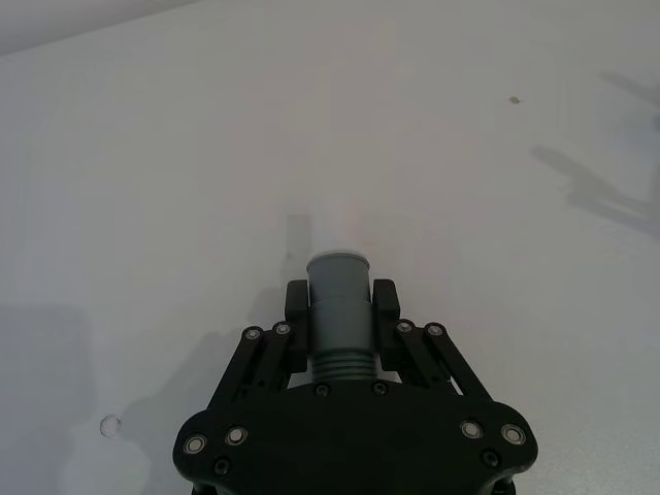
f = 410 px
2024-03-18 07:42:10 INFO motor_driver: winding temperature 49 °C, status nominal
Q1. Taking 0.35 m as the threshold, is the spot at (50,120) beyond it from the camera? (Y/N)
A1. N.

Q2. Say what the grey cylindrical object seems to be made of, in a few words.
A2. Grey plastic, by the look of it

Q3. Of the pipe at (338,289) and the spot at (150,101), is the latter farther from the camera? (Y/N)
A3. Y.

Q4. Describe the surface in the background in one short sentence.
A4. It is a plain, pale, smooth surface with a few small marks and some soft shadows.

Q5. How far are the pipe at (338,289) and the spot at (566,242) from each other? Round it.
A5. 0.13 m.

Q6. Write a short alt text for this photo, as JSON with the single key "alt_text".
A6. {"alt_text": "A black robotic gripper holding a grey cylindrical object over a plain pale surface"}

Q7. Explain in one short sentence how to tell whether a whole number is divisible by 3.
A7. Add up its digits, and if that sum is divisible by 3, so is the number.

Q8. Assess if the spot at (590,286) is at a larger distance from the camera than the spot at (201,393). (Y/N)
A8. Y.

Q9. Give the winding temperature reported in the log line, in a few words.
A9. 49 °C

